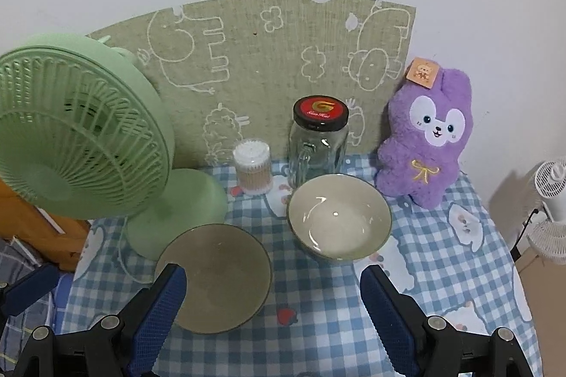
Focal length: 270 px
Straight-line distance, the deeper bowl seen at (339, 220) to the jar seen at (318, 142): 4.1 inches.
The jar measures 2.9 inches across.
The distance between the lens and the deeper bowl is 13.4 inches.
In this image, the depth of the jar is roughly 12.6 inches.
